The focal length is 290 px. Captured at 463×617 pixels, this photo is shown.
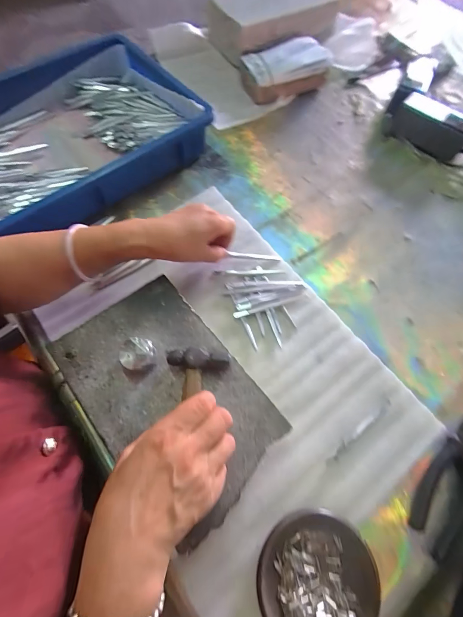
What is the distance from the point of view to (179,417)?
0.243 meters

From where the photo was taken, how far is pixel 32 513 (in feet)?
0.680

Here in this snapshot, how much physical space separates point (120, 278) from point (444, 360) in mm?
455

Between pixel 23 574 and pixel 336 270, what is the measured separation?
430 millimetres

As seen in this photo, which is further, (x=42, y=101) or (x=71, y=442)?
(x=42, y=101)

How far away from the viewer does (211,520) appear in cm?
26.6

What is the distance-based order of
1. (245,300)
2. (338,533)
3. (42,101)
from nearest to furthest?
(338,533)
(245,300)
(42,101)

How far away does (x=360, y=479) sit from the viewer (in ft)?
1.071

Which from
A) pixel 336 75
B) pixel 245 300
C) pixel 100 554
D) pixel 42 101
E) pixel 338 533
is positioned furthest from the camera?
pixel 336 75

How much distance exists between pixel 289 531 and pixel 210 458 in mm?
145

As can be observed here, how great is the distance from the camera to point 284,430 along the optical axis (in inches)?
11.76

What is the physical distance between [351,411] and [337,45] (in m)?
0.743

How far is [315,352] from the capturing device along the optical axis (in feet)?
1.254

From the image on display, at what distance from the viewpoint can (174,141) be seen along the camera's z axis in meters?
0.438

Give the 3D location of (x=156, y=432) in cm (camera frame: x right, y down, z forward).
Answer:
(-5.8, 9.7, 23.4)

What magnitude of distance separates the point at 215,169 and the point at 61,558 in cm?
52.3

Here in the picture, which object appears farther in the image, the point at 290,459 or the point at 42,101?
the point at 42,101

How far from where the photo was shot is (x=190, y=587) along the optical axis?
29.2 centimetres

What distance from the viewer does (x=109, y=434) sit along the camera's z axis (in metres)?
0.296

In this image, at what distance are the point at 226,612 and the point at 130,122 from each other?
0.671 metres

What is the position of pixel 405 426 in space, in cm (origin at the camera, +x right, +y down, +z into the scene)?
(20.4, 13.8, 34.4)

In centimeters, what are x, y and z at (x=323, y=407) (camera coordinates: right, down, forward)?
(11.1, 11.9, 35.5)

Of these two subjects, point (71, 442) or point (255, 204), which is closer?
point (71, 442)
